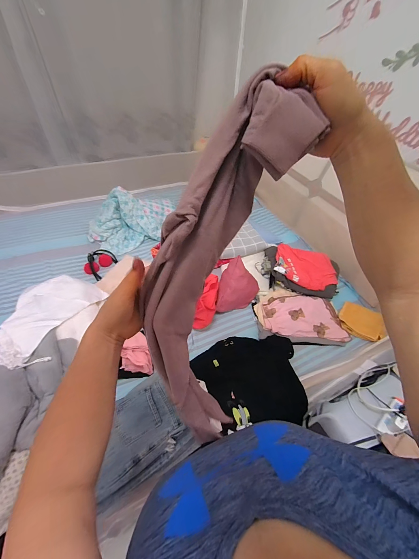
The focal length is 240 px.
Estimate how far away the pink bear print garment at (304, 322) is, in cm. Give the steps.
Endpoints: (259, 322), (346, 331)
Actual size ~ 42.0 cm
Size in pixels = sqrt((346 - 259)**2 + (331 - 322)**2) = 87 px
Distance = focal length * actual size / size in pixels = 240 * 42.0 / 87 = 115.9 cm
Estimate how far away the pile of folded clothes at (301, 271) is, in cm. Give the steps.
Endpoints: (265, 256), (338, 274)
Actual size ~ 40.0 cm
Size in pixels = sqrt((338 - 265)**2 + (274 - 256)**2) = 75 px
Distance = focal length * actual size / size in pixels = 240 * 40.0 / 75 = 128.0 cm
